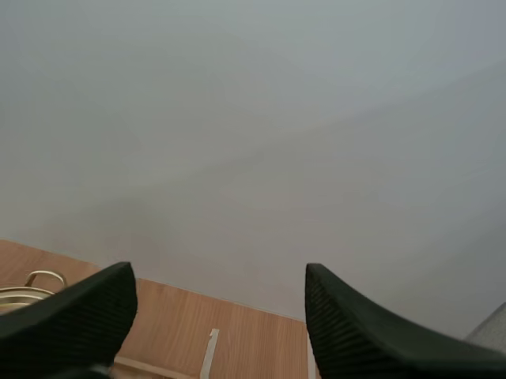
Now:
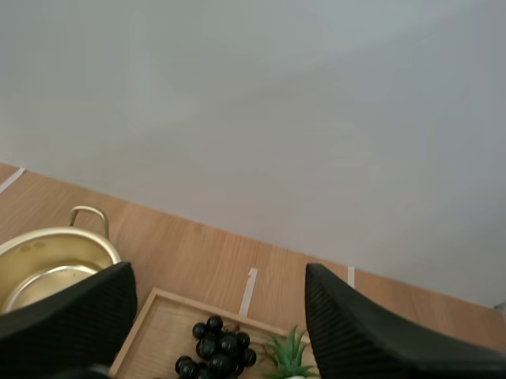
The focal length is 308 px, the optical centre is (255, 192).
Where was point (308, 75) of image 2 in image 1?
[260, 150]
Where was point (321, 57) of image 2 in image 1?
[270, 136]
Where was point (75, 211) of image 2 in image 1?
[32, 275]
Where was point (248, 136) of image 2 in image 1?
[209, 201]
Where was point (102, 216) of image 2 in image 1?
[61, 280]
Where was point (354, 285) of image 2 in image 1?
hidden
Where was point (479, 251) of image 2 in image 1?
[421, 302]
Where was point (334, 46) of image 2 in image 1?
[280, 128]
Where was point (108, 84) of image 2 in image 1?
[78, 154]
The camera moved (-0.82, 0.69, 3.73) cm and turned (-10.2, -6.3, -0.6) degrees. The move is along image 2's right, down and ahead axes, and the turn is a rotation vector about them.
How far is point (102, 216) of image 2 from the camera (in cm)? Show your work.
In image 1: (61, 280)
Lens distortion: small
Without the rotation = (61, 280) rotated by (10.2, 6.3, 0.6) degrees = (110, 218)
Shift in x = 110 − 102 = 8 px, too small to triangulate
Depth ≈ 41.4 cm
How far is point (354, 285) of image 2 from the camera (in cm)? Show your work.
In image 1: hidden, so can't triangulate
Depth ≈ 51.1 cm
